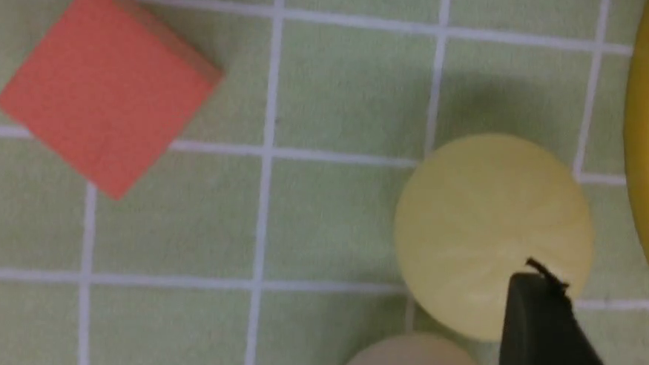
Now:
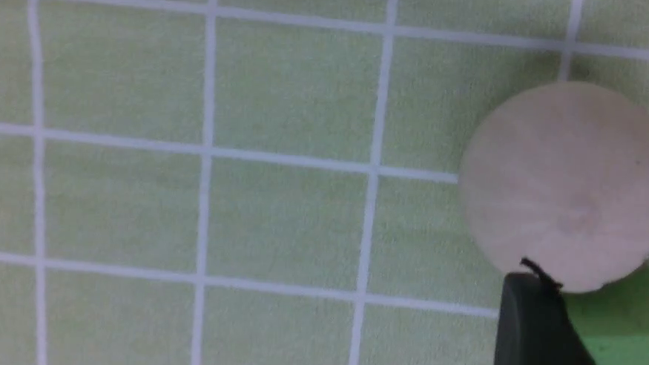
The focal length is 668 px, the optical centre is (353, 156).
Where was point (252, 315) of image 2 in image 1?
out of view
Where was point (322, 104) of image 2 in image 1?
[196, 353]
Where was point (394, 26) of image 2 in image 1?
[261, 281]
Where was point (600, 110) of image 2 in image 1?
out of view
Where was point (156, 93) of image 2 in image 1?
[31, 354]
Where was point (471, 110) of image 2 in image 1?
[333, 348]
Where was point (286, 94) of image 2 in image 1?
[161, 346]
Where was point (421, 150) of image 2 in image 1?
out of view
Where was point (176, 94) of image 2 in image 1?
[51, 354]
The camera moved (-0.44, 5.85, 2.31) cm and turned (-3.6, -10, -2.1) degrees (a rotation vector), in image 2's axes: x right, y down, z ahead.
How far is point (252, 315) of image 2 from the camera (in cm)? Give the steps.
Same point in image 1: out of view, so can't triangulate
Depth by eye: about 19.9 cm
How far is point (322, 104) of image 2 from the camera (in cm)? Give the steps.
Same point in image 1: (196, 353)
Lens distortion: small
Without the rotation = (196, 353) rotated by (3.6, 10, 2.1) degrees = (311, 300)
Shift in y = 300 - 104 = 196 px
Pixels from centre = 300 - 156 = 144 px
Depth = (focal length * move down - pixels from centre * move ahead) / shift = (668 * 5.85 - 144 * 2.31) / 196 = (3907.8 - 332.64) / 196 = 3575.16 / 196 = 18.2 cm
